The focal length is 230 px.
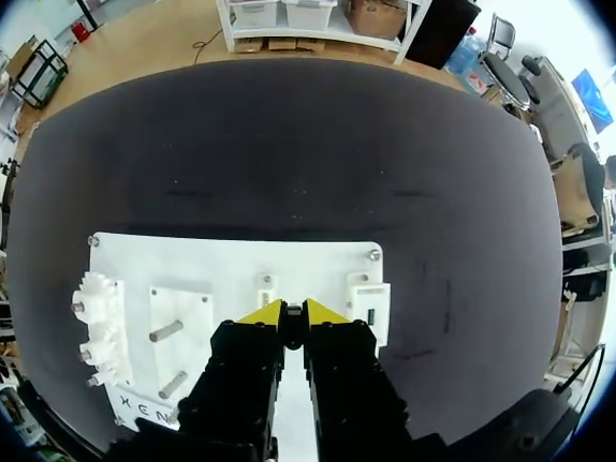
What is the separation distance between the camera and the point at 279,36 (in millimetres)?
971

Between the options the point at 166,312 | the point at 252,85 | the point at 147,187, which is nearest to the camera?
the point at 166,312

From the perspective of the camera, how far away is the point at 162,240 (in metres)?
0.170

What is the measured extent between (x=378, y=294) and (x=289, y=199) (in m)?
0.106

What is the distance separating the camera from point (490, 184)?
0.215 m

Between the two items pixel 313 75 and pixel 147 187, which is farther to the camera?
pixel 313 75

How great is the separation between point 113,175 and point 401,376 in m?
0.373

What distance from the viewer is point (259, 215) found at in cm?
18.8

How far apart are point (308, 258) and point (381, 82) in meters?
0.226

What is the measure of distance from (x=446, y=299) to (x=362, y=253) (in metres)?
0.109

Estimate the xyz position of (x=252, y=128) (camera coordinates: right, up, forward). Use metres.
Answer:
(-0.053, 0.099, 0.199)

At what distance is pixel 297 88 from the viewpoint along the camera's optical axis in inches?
8.28

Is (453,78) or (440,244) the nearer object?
(440,244)

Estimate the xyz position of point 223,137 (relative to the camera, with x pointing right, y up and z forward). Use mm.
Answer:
(-81, 90, 196)

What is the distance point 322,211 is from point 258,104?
0.130 meters

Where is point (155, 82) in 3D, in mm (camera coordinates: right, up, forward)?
(-203, 195, 200)

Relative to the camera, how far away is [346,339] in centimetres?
7.6

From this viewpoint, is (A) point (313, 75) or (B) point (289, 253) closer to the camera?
(B) point (289, 253)

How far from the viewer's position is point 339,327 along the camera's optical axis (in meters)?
0.083

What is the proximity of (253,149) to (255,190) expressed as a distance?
41 millimetres

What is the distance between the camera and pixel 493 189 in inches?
8.47

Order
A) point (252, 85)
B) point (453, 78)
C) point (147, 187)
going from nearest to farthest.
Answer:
point (147, 187)
point (252, 85)
point (453, 78)

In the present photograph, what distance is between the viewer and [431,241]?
0.198 meters
